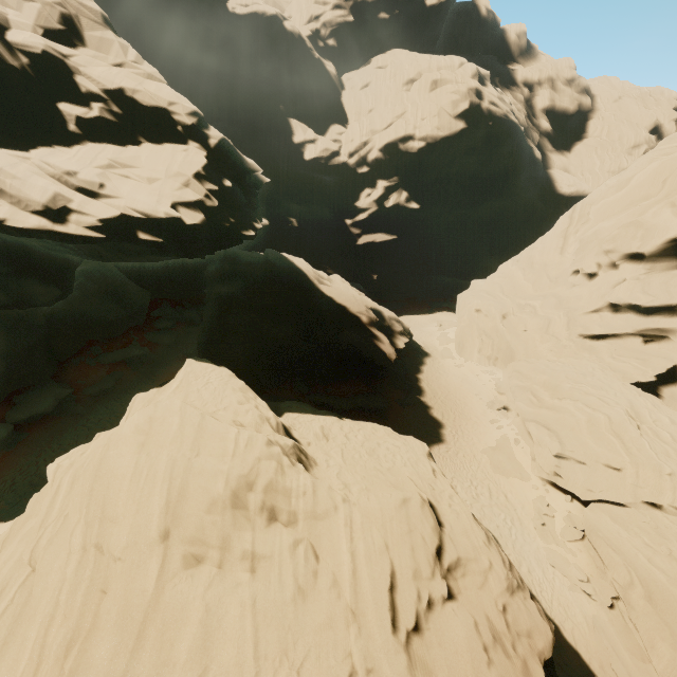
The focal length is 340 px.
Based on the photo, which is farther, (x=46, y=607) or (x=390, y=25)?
(x=390, y=25)

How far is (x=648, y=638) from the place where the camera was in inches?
564

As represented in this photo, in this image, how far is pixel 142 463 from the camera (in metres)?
9.48

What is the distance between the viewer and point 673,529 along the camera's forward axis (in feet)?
54.7

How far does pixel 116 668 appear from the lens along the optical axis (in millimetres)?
6906

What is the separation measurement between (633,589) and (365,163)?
59445 mm

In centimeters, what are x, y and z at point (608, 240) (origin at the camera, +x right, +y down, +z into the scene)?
(2110, -764, 2642)

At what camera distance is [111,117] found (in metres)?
17.4

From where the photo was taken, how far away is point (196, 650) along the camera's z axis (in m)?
7.12

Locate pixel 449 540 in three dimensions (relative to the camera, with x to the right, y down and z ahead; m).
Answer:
(3.64, 6.64, 11.16)

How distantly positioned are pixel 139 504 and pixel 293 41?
7162 centimetres

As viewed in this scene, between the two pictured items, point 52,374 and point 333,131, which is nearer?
point 52,374

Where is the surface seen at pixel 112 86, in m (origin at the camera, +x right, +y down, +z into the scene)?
(-11.61, -12.97, 17.41)

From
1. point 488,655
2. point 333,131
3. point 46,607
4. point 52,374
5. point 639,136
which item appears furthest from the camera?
point 639,136

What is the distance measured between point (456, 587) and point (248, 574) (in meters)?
6.39

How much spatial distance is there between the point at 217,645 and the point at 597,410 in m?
22.9

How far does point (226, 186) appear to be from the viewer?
62.0ft

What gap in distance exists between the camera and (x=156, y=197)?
15922mm

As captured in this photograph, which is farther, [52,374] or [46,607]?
[52,374]

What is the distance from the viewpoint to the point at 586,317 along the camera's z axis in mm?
28859

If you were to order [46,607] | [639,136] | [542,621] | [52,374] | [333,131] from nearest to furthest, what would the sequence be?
1. [46,607]
2. [542,621]
3. [52,374]
4. [333,131]
5. [639,136]

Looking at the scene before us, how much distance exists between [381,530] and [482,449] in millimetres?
16807

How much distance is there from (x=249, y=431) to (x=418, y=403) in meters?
20.6
